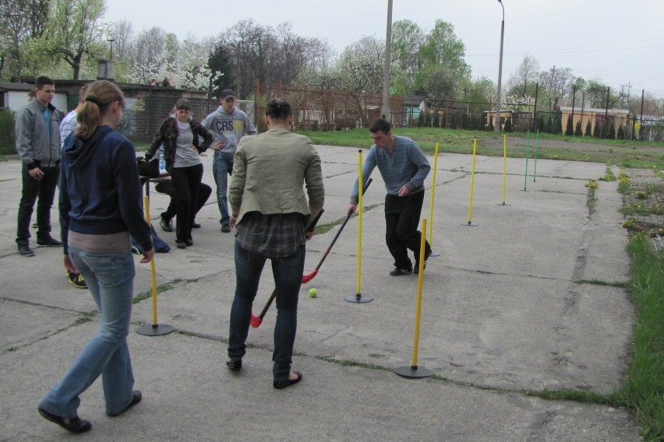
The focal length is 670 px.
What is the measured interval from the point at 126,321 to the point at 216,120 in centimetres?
588

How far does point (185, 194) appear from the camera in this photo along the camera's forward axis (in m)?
8.33

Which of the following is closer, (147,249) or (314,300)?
(147,249)

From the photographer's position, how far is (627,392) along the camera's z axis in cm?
425

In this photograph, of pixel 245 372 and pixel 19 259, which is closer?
pixel 245 372

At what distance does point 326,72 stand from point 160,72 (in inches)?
656

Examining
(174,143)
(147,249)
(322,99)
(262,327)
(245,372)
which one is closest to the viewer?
(147,249)

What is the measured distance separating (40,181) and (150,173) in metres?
1.32

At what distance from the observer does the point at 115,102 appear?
12.0ft

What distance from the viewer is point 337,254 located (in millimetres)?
8305

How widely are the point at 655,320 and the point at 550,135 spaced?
127 feet

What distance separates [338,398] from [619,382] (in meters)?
1.94

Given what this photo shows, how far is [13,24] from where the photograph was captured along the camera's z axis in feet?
124

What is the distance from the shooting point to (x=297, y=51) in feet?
251

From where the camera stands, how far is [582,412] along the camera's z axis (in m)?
4.11

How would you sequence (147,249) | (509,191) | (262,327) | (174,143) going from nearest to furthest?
(147,249) < (262,327) < (174,143) < (509,191)

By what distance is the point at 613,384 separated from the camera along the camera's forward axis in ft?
14.9

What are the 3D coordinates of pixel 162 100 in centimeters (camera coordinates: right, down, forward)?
(-585, -416, 2322)

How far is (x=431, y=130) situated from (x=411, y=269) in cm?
3442

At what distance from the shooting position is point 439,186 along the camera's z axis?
14969 millimetres

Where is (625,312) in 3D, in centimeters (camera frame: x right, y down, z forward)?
(270, 84, 619)

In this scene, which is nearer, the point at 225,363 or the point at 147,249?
the point at 147,249

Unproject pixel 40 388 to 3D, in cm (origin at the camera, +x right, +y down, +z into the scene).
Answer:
(-185, 107, 427)
